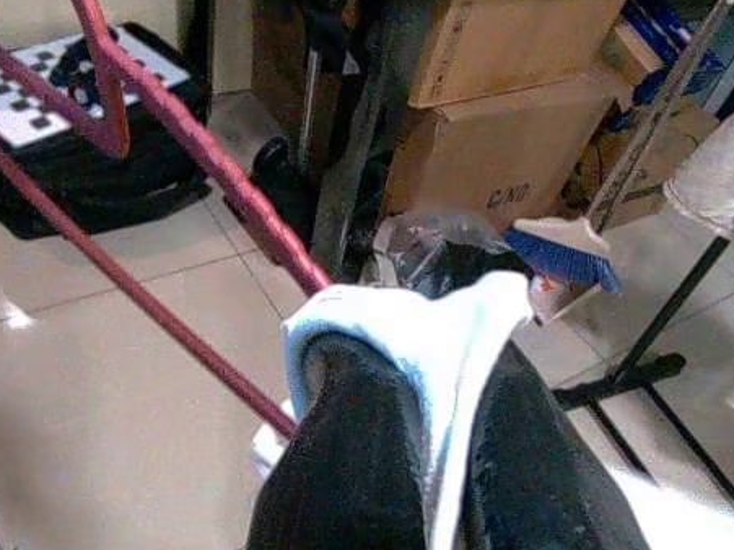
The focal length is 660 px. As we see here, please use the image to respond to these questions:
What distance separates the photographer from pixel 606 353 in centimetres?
127.1

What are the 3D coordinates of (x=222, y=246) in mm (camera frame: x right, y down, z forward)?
(-299, -59, 1348)

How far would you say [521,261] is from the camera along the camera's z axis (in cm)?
125.6

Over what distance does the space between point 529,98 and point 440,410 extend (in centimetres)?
119.3

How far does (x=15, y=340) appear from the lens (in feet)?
3.664

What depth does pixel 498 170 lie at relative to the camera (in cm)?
123.7

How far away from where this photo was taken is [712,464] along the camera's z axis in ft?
3.703

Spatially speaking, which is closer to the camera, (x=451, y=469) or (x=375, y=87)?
(x=451, y=469)

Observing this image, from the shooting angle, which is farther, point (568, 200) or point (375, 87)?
point (568, 200)

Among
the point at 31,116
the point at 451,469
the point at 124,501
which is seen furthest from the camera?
the point at 31,116

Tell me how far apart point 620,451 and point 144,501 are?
2.593ft

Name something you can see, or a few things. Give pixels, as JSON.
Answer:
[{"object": "white cloth", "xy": [458, 344]}, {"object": "hanger", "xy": [202, 150]}]

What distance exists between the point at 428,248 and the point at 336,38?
40.4 centimetres

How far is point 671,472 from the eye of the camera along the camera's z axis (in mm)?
1120

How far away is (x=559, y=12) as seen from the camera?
3.661 feet

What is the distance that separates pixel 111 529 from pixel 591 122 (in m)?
1.097

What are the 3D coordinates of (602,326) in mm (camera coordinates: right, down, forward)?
(480, 104, 1323)

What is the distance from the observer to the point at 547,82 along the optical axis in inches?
48.50
